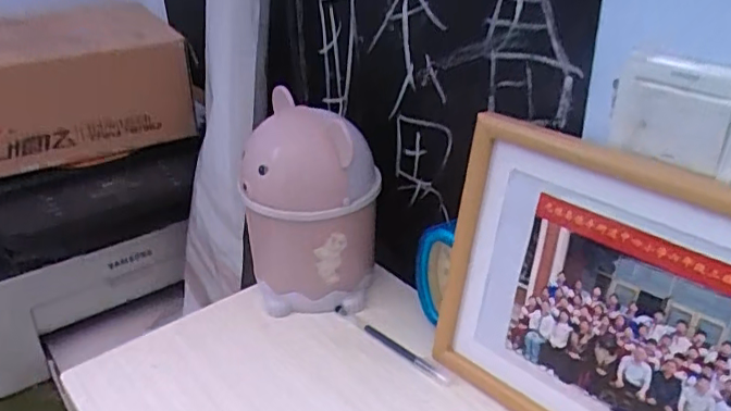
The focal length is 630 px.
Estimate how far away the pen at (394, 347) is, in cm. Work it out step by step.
Edges: (335, 306), (450, 383)
Actual size across the view: about 12.8 cm
Size in pixels = sqrt((450 - 335)^2 + (383 - 306)^2) = 138 px
Depth = focal length * actual size / size in pixels = 630 * 12.8 / 138 = 58.4 cm
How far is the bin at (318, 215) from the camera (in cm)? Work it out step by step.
Edges: (283, 85), (283, 317)
Actual size across the view: about 23.4 cm
Size in pixels = 317 - 85 = 232 px
Depth = focal length * actual size / size in pixels = 630 * 23.4 / 232 = 63.5 cm
